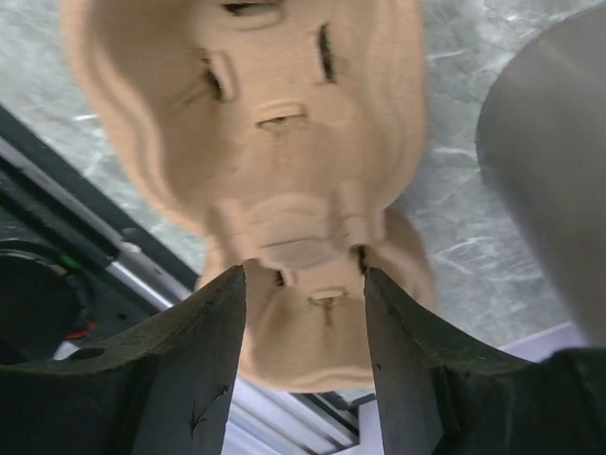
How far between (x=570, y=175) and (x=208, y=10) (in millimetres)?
135

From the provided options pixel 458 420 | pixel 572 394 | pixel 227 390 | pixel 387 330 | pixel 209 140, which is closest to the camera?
pixel 572 394

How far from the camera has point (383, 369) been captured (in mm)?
107

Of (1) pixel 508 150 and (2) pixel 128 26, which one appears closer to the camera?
(2) pixel 128 26

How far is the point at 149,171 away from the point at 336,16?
85mm

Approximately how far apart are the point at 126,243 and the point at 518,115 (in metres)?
0.227

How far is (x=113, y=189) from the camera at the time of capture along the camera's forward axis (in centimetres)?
23.8

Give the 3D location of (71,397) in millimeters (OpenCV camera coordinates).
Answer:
(-26, 19, 49)

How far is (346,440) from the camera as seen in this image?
1.299ft

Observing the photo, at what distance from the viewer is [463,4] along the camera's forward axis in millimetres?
174

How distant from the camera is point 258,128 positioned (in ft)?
0.593

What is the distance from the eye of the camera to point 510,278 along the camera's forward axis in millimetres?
265

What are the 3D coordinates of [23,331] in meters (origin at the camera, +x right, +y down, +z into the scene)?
(-0.142, 0.053, 0.221)

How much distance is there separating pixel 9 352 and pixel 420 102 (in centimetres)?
22.7

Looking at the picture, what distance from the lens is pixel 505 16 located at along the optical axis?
0.175 meters

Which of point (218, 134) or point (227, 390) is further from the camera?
point (218, 134)

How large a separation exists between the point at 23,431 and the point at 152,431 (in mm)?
27

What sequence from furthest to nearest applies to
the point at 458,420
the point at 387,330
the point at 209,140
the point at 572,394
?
the point at 209,140 > the point at 387,330 > the point at 458,420 > the point at 572,394

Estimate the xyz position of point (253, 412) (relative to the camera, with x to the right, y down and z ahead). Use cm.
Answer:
(-4.2, 15.9, 37.1)

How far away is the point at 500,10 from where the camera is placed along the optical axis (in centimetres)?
17.4

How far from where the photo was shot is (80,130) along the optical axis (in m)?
0.217

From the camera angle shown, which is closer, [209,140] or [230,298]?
[230,298]

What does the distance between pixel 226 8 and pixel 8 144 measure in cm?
15.5
